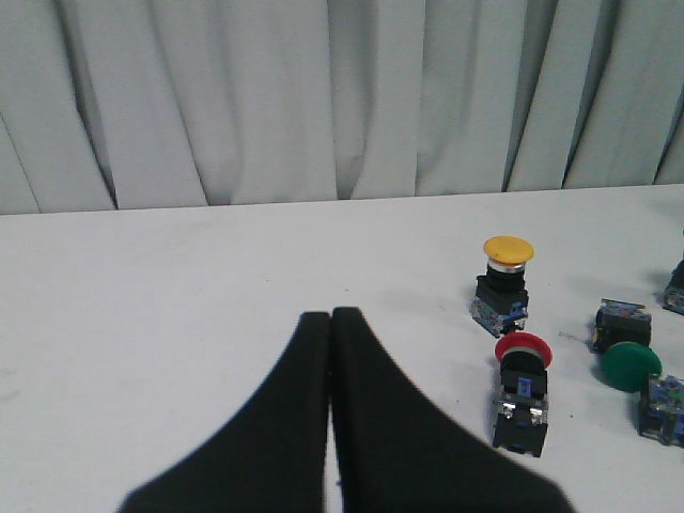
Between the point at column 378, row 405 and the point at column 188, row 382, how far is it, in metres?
0.335 metres.
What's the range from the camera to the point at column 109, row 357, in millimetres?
408 millimetres.
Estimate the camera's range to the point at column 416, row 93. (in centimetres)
60.1 centimetres.
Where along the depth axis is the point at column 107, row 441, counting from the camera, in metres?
0.335 metres.
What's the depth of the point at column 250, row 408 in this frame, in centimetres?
8.0 centimetres.
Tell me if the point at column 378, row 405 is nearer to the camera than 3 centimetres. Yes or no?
No.
